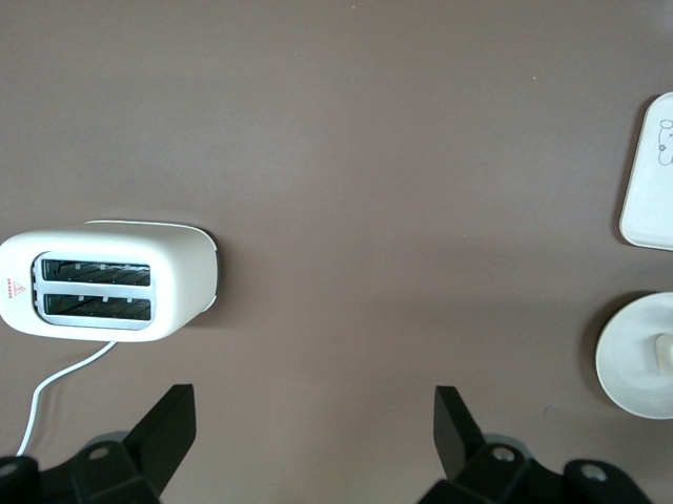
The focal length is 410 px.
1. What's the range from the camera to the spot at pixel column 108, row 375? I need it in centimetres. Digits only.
65.9
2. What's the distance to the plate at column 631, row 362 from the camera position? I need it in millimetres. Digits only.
636
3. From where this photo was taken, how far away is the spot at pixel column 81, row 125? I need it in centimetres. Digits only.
60.0
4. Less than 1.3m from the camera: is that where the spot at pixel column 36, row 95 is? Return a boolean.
true
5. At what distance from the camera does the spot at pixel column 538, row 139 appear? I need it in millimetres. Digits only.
594
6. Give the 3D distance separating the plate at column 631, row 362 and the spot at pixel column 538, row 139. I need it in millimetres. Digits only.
381
